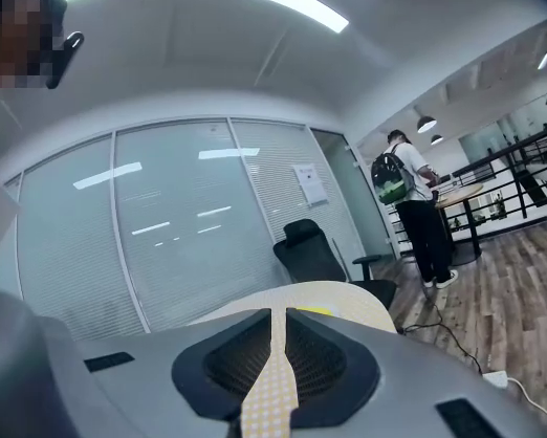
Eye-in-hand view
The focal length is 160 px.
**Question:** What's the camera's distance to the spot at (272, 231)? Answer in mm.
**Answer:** Roughly 1335 mm from the viewpoint.

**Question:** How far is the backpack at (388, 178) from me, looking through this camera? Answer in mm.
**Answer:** Close to 1200 mm.

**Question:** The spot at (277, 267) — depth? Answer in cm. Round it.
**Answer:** That's 126 cm.

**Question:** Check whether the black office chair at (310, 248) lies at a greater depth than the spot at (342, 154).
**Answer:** no

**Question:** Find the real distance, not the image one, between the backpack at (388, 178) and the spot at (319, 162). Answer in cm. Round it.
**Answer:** That's roughly 88 cm.

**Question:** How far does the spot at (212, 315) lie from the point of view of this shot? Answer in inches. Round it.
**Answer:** 31 in, roughly.

